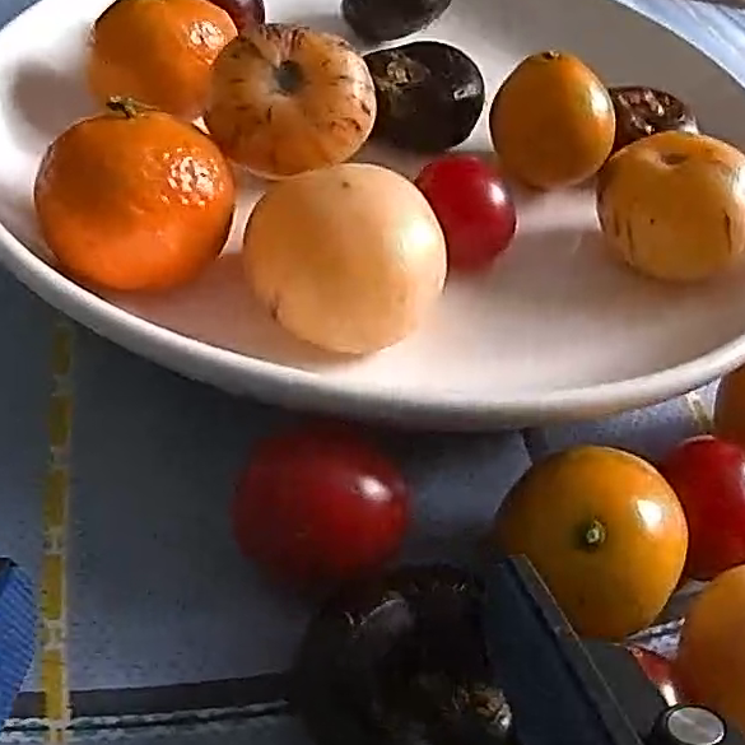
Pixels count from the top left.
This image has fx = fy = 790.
Question: Which way in the image, up or down, should the robot move the white bowl at pixel [545, 335] to put it at the red fruit at pixel [319, 513]?
a: up
b: down
Answer: b

Question: Is the red fruit at pixel [319, 513] less broad than 20 millimetres?
a: No
b: Yes
Answer: a

Question: I need the red fruit at pixel [319, 513] at the dark fruit at pixel [432, 88]. Do I move it left or right in the picture?
a: left
b: right
Answer: b

Question: The dark fruit at pixel [432, 88] doesn't move. Which way, right or left, does the white bowl at pixel [545, 335] need to travel in the image to reach it?
a: right
b: left
Answer: b

Question: Along the camera's depth axis, is the dark fruit at pixel [432, 88] farther or closer than the red fruit at pixel [319, 513]?
a: closer
b: farther
Answer: b

Question: In the picture, does the path from the dark fruit at pixel [432, 88] to the red fruit at pixel [319, 513] go down or up?
a: up
b: down
Answer: b

